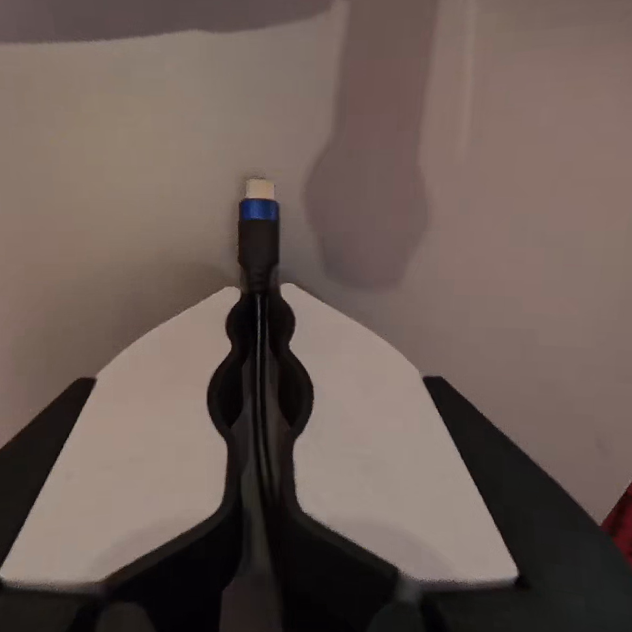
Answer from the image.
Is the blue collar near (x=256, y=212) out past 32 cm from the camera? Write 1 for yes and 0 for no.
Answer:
0
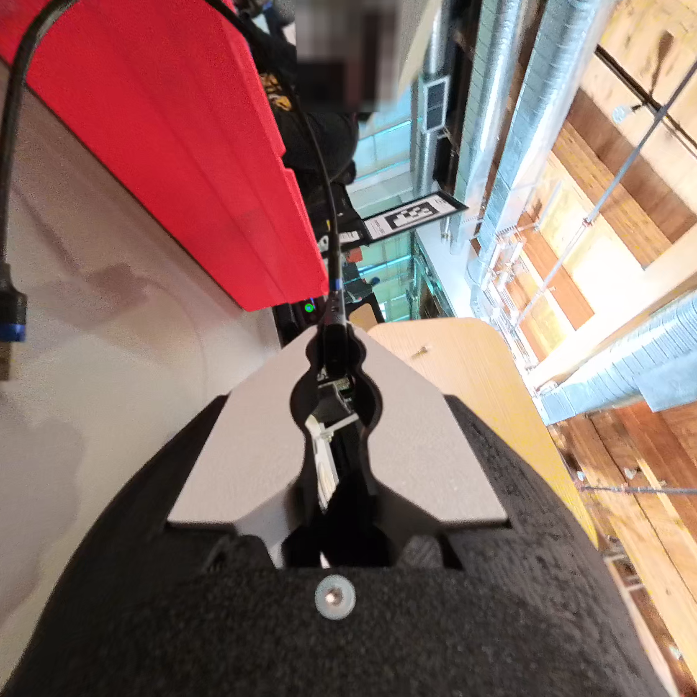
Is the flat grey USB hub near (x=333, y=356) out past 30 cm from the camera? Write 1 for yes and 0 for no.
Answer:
0
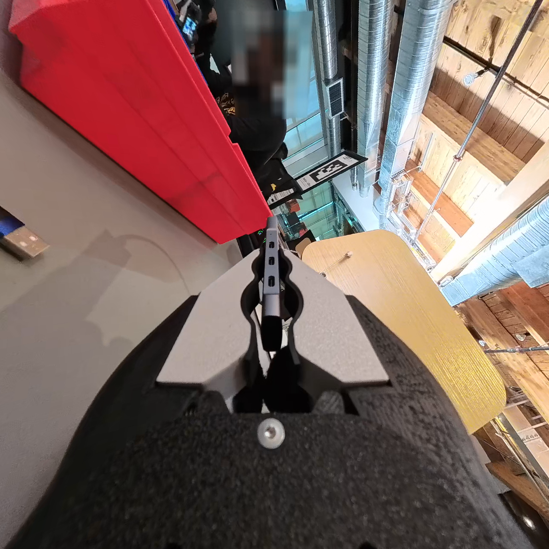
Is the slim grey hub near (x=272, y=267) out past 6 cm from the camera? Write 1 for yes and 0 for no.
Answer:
1
